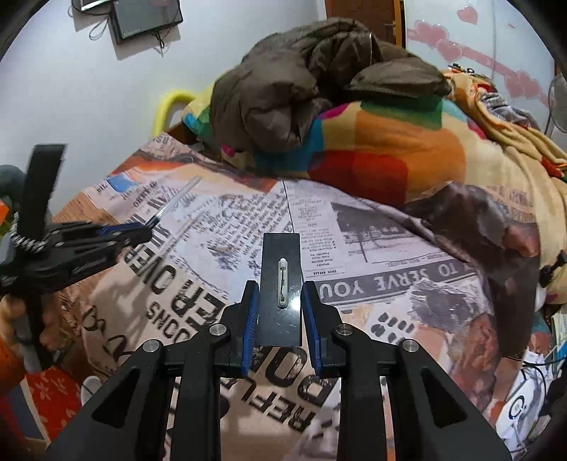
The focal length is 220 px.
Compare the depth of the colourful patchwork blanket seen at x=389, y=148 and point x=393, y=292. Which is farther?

the colourful patchwork blanket seen at x=389, y=148

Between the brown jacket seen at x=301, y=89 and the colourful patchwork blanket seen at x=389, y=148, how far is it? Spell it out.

sixteen centimetres

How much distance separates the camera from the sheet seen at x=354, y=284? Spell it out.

twenty centimetres

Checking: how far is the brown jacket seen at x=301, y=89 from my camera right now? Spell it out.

twenty-six centimetres

